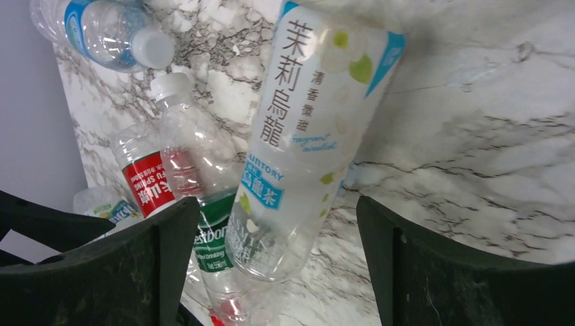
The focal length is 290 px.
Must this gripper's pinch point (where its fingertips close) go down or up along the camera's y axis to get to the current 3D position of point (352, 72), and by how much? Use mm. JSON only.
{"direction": "up", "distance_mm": 58}

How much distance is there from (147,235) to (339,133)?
0.093m

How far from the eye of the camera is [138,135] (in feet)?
0.944

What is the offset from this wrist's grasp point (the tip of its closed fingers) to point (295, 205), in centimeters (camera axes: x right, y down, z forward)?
(1.0, 0.4, 1.6)

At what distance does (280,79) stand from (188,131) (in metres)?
0.144

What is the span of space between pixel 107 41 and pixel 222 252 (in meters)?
0.216

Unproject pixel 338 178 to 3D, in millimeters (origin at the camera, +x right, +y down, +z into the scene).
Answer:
(27, 8, 164)

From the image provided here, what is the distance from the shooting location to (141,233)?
0.310 feet

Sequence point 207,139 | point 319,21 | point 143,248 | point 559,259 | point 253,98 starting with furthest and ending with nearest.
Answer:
point 207,139
point 253,98
point 559,259
point 319,21
point 143,248

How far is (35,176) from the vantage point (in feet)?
1.871

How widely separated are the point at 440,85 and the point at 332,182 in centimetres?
7.5

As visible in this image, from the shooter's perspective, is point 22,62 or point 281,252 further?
point 22,62

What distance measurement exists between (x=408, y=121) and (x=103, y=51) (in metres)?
0.274

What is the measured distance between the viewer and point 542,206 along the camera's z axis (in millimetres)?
139

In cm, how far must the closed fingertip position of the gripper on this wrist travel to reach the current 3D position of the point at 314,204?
2.8

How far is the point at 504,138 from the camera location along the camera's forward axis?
140 millimetres

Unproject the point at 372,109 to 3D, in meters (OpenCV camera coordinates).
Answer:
(0.041, -0.028, 0.146)

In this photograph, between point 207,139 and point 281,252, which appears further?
point 207,139

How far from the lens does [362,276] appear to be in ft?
0.725

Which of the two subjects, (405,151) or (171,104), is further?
(171,104)

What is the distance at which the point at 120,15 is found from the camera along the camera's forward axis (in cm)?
26.6

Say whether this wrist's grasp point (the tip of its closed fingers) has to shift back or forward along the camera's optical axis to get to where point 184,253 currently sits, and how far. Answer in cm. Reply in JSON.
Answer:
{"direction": "back", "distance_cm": 2.0}

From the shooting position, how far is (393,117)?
0.562 ft

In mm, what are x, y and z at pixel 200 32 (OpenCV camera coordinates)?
(-78, -115, 255)

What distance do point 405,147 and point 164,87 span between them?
0.190 meters

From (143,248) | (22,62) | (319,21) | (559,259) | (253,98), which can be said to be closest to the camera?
(143,248)

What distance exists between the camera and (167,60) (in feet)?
0.849
